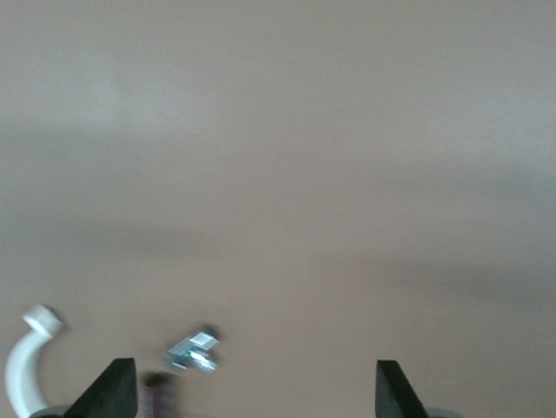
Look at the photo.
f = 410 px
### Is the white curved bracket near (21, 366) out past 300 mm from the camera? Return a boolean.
true

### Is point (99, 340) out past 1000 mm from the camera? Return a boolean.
false

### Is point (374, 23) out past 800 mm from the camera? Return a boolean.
false

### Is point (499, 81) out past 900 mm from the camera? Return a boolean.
false

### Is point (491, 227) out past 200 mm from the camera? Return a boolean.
true

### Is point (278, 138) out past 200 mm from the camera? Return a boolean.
true

